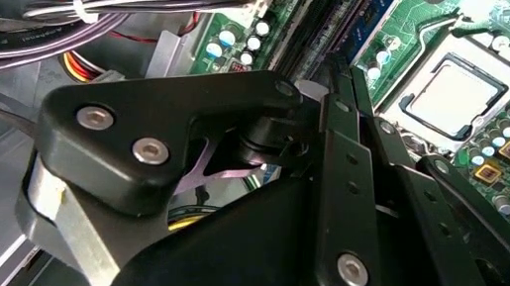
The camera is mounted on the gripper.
the square metal processor socket near (459, 84) - width ... 5.4 cm.
the square metal processor socket near (459, 84) z distance from camera ... 18.5 cm.
